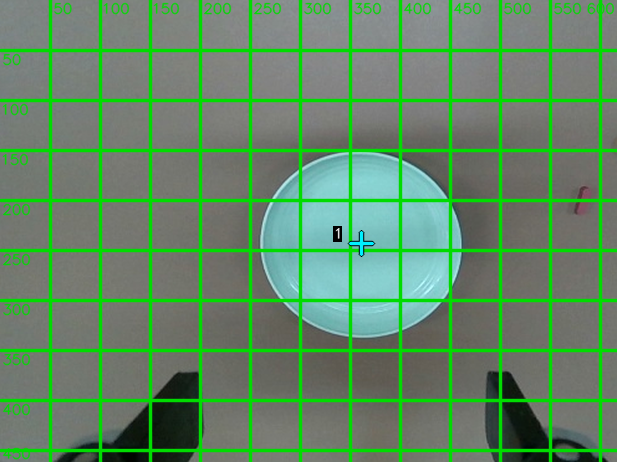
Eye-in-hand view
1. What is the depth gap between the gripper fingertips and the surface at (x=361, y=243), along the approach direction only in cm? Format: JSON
{"result_cm": 33}
